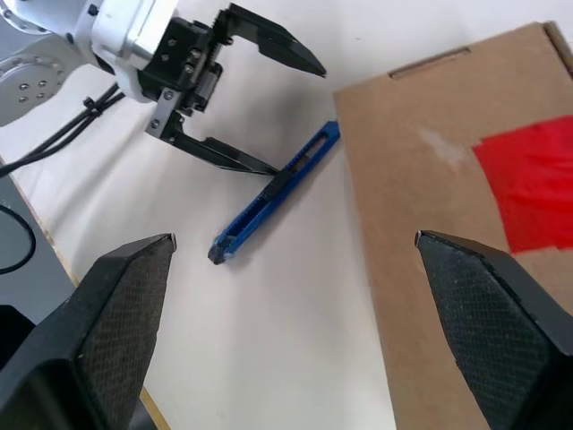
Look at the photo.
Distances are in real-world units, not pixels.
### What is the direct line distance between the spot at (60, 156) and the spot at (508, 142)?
Roughly 14.2in.

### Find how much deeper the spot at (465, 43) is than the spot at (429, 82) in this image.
Looks like 2.5in.

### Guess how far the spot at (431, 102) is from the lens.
Maybe 5.9in.

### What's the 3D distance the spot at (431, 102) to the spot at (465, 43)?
4.1in

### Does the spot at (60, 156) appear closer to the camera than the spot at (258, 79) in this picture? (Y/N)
N

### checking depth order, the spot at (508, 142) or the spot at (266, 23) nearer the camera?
Looks like the spot at (508, 142).

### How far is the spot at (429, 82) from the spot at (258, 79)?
Just about 6.0in.

